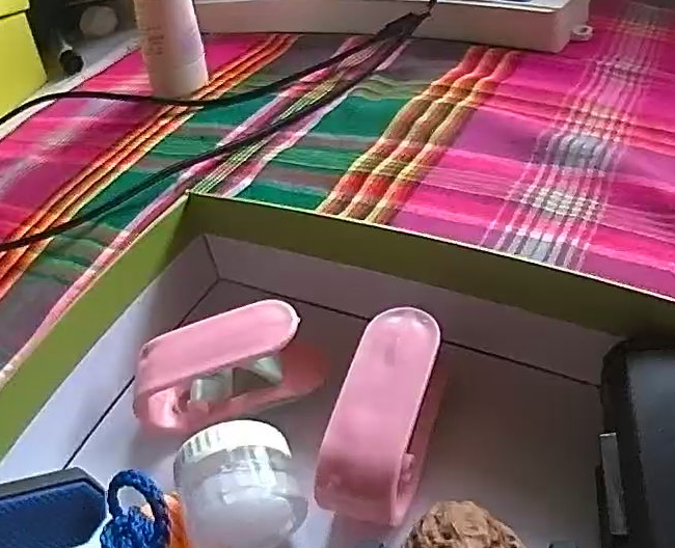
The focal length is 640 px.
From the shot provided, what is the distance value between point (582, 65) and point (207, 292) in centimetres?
22.2

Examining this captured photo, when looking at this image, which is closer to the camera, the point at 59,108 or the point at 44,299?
the point at 44,299

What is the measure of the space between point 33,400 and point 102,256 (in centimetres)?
9.6

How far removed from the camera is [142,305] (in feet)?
0.592

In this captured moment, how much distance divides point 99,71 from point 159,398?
35.8 cm

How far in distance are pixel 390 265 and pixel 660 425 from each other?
0.078m

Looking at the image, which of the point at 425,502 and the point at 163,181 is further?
the point at 163,181

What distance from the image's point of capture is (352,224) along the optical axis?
0.161 m

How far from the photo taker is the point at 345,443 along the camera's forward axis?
0.127 meters

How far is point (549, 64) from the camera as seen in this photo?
303mm

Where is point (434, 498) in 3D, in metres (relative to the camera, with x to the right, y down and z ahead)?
(0.021, 0.050, 0.136)

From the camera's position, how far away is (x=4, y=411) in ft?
0.467

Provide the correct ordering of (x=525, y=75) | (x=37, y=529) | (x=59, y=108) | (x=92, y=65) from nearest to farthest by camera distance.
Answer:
(x=37, y=529)
(x=525, y=75)
(x=59, y=108)
(x=92, y=65)

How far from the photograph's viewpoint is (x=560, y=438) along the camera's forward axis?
14.0cm

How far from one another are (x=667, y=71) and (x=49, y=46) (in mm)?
445

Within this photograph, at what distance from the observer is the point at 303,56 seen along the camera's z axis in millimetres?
359

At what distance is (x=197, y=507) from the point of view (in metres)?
0.122

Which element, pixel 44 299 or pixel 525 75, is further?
pixel 525 75

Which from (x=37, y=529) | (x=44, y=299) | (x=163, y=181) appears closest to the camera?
(x=37, y=529)

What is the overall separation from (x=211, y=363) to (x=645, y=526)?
0.331ft

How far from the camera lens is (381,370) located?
0.136 metres

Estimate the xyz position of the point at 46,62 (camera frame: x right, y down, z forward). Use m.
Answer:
(-0.234, -0.174, 0.452)

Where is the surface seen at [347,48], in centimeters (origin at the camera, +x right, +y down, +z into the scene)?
(0.1, -13.0, 35.3)
